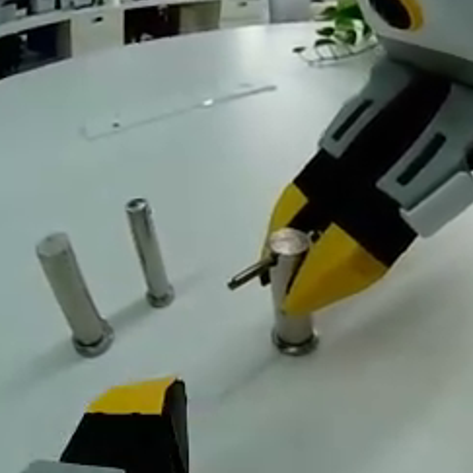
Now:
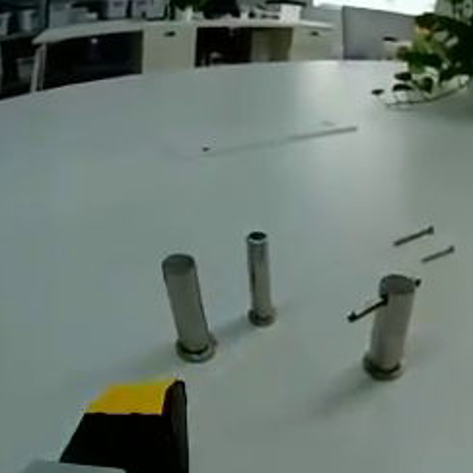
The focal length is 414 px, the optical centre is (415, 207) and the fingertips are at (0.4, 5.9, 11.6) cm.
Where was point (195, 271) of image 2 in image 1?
[72, 252]
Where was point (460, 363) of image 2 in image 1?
[385, 328]
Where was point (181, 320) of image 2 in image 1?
[68, 309]
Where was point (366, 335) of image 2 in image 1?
[271, 306]
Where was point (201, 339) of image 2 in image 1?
[94, 329]
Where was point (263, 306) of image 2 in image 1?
[159, 285]
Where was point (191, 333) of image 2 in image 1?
[81, 323]
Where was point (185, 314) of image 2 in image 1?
[70, 302]
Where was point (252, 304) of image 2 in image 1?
[147, 284]
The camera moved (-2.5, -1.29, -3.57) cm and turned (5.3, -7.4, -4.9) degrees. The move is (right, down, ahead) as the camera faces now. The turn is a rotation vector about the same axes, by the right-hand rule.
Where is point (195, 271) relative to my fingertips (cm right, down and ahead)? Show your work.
Same point in image 1: (72, 252)
Lens distortion: too large to triangulate
Depth: about 19.6 cm
Right of the camera: about -11.7 cm
Down from the camera: about 3.4 cm
From the fingertips = (right, down, depth) - fingertips = (-11.7, 3.4, 19.6) - (0.4, 5.9, 11.6) = (-12.1, -2.5, 8.0) cm
Between the fingers? no
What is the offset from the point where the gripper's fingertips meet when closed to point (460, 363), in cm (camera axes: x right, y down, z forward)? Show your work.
Same point in image 1: (385, 328)
Lens distortion: too large to triangulate
Depth: about 25.4 cm
Right of the camera: about 2.9 cm
Down from the camera: about 10.1 cm
From the fingertips = (right, down, depth) - fingertips = (2.9, 10.1, 25.4) - (0.4, 5.9, 11.6) = (2.5, 4.2, 13.8) cm
Between the fingers? no
